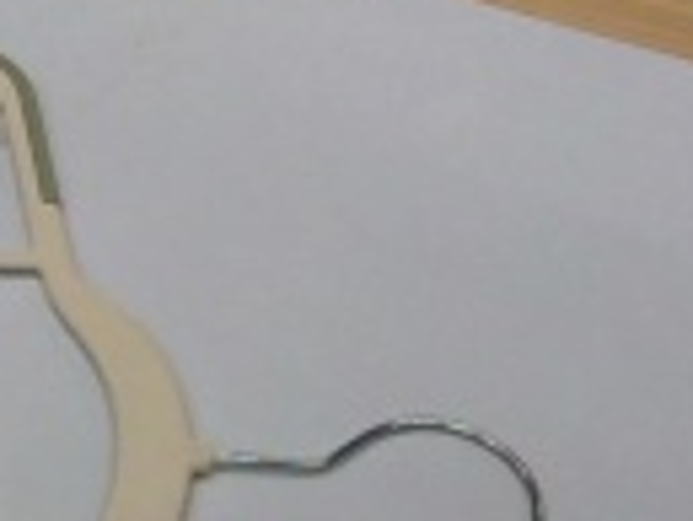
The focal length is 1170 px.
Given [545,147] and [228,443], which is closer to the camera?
[228,443]

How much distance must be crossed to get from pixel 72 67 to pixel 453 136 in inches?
5.57

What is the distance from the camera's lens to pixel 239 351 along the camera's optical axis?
12.64 inches

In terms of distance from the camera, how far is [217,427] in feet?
0.986

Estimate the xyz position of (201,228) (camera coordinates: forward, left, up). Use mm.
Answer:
(360, 45, 10)

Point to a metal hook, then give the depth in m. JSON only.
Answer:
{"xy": [437, 427], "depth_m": 0.306}

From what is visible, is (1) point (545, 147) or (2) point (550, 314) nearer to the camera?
(2) point (550, 314)

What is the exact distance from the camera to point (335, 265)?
13.82 inches

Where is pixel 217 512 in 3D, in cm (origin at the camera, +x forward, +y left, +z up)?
(28.0, 3.1, -6.0)

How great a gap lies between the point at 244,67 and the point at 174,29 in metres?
0.039

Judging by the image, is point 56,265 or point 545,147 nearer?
point 56,265

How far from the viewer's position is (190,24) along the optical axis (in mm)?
456

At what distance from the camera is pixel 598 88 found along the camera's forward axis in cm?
43.1

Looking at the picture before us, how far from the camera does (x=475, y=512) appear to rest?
0.287m

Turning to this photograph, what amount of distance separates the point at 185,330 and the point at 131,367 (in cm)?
2.1

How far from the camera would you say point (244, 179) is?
0.380 meters

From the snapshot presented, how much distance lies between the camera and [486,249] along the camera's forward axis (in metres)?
0.361

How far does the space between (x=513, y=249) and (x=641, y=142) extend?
0.072 metres
